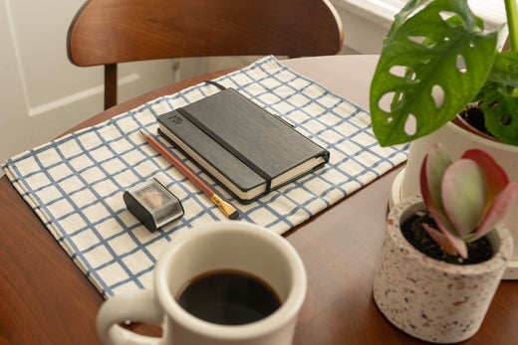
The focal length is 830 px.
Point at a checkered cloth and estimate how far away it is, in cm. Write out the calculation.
Pixel: (128, 161)
Endpoints: (38, 212), (370, 128)
Apparent size = √((370 - 38)² + (212 - 128)²) = 342 px
Real size ≈ 44.0 cm
Depth = focal length · real size / apparent size = 830 · 44.0 / 342 = 106.8 cm
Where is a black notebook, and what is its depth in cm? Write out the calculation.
Pixel: (242, 144)
Endpoints: (158, 116), (316, 168)
Apparent size = √((316 - 158)² + (168 - 116)²) = 166 px
Real size ≈ 21.7 cm
Depth = focal length · real size / apparent size = 830 · 21.7 / 166 = 108.5 cm
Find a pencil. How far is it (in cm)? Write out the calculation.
Pixel: (192, 178)
Endpoints: (140, 130), (238, 217)
Apparent size = √((238 - 140)² + (217 - 130)²) = 131 px
Real size ≈ 16.2 cm
Depth = focal length · real size / apparent size = 830 · 16.2 / 131 = 102.6 cm
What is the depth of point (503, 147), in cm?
85.9
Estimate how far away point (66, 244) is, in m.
0.961
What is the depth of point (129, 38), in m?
1.395
